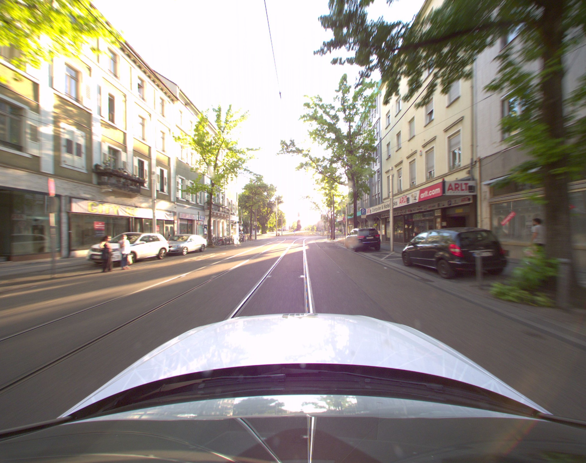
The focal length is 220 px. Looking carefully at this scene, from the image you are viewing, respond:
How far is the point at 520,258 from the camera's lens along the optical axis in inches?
192

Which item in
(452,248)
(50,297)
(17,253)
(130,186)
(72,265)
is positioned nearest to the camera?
(50,297)

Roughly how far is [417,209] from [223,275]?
1636 cm

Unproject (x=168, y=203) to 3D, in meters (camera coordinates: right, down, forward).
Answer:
(-12.85, -2.58, 21.82)

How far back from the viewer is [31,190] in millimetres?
10873

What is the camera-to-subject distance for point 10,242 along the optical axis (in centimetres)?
1191

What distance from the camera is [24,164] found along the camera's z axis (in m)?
10.7

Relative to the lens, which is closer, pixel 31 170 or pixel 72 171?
pixel 31 170

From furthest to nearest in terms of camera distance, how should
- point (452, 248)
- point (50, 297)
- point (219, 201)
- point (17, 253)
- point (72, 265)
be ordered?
1. point (219, 201)
2. point (17, 253)
3. point (72, 265)
4. point (452, 248)
5. point (50, 297)

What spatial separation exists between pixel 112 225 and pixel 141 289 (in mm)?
20314

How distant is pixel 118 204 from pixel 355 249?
17.7m

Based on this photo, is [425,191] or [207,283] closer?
[207,283]

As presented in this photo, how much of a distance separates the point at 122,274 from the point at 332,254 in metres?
10.9

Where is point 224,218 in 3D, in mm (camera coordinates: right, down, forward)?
(-12665, -1937, 38034)

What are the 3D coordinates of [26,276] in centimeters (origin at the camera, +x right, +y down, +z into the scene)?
(-984, 166, 796)

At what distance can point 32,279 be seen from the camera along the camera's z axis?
758cm

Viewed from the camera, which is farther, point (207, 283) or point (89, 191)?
point (89, 191)

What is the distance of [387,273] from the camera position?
801cm

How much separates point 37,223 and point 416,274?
19107 mm

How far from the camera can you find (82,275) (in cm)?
832

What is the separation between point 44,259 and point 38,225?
2.25 m

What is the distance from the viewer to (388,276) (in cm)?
738

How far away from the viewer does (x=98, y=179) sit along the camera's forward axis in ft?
47.9
